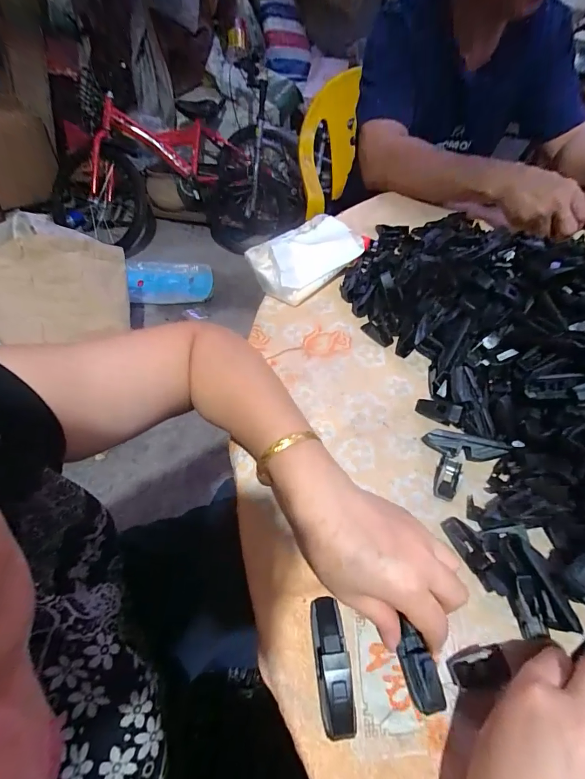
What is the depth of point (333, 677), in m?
0.232
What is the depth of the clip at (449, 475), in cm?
33.2
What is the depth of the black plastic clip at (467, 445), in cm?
34.2
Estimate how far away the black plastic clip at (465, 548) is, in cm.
29.6
